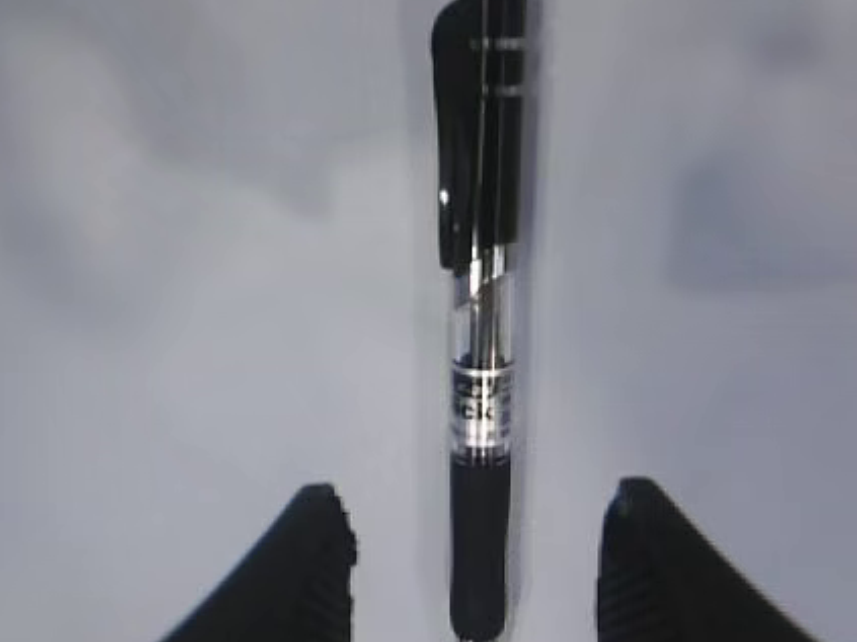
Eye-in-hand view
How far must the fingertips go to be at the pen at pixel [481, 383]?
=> 0.064 m
